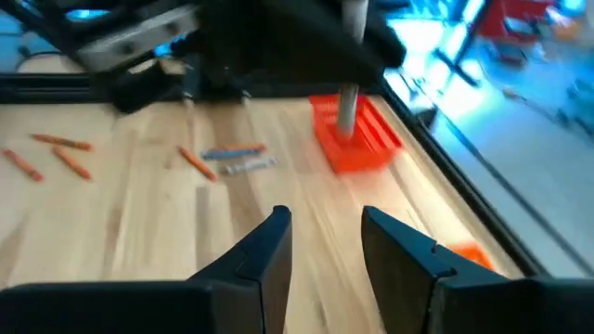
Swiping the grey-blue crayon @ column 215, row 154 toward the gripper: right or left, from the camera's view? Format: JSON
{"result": "right"}
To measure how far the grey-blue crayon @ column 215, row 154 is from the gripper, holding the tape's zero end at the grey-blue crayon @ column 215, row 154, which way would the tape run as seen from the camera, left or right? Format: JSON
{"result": "right"}
